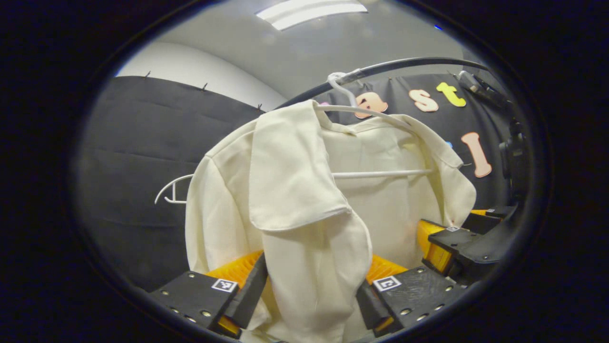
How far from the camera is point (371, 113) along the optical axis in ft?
0.605

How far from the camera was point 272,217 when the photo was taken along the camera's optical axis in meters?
0.107

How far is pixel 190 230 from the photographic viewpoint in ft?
0.388

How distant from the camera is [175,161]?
633 mm

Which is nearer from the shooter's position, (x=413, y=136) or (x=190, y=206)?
(x=190, y=206)

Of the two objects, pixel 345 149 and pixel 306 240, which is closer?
pixel 306 240

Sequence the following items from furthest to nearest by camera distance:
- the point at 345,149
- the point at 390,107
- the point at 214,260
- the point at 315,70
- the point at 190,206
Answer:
1. the point at 315,70
2. the point at 390,107
3. the point at 345,149
4. the point at 190,206
5. the point at 214,260

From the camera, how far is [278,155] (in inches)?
5.01

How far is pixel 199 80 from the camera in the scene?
39.50 inches

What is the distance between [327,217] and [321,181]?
0.094 ft

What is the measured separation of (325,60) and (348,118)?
1626 millimetres

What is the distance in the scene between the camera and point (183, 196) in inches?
24.62

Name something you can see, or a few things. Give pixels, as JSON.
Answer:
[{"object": "white hanger", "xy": [380, 174]}, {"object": "black rail", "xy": [404, 64]}]

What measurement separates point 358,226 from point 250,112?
1447mm

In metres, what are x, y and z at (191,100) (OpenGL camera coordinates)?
(-0.827, 0.607, -0.775)

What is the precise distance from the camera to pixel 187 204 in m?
0.128

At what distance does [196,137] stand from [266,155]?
0.953m

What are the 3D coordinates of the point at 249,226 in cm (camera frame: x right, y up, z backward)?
(-5.1, -5.8, -12.9)
